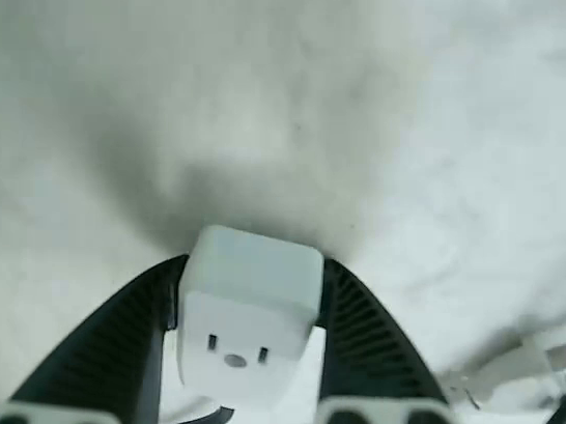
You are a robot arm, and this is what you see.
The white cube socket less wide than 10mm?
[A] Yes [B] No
[B] No
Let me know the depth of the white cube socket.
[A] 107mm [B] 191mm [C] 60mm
[A] 107mm
